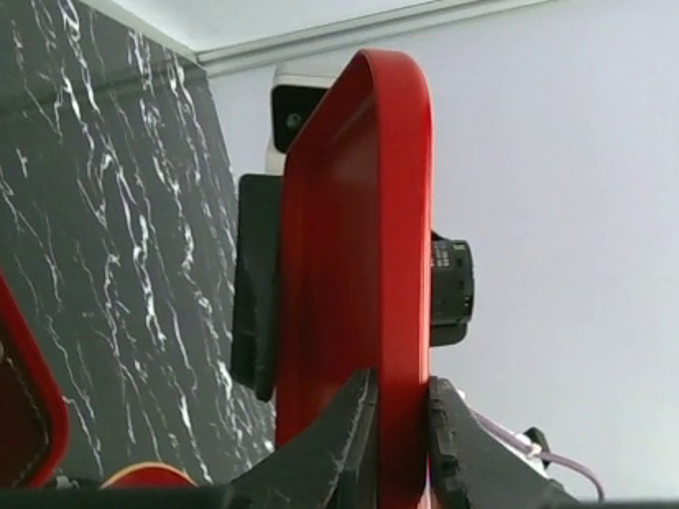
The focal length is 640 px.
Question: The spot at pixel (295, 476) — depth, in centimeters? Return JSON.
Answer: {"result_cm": 8.4}

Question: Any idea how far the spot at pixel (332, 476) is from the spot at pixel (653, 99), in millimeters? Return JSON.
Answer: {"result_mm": 968}

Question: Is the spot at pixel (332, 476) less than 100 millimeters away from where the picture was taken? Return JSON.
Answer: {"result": true}

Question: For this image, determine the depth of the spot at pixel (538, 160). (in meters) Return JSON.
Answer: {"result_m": 0.924}

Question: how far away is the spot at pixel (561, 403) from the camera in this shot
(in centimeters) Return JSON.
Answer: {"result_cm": 95.6}

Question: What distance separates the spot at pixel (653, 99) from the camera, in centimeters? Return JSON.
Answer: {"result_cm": 89.9}

